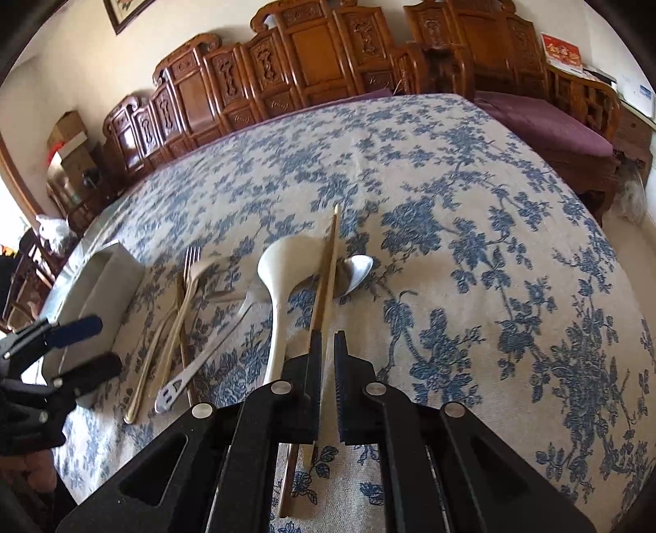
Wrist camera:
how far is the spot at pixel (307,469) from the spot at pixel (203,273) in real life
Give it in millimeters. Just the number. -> 193
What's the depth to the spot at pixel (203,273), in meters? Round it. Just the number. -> 0.22
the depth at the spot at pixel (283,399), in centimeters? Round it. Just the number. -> 7
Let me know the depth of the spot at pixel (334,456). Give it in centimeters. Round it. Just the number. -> 10
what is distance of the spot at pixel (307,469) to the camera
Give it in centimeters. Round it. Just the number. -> 10
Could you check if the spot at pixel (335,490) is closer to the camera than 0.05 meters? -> no
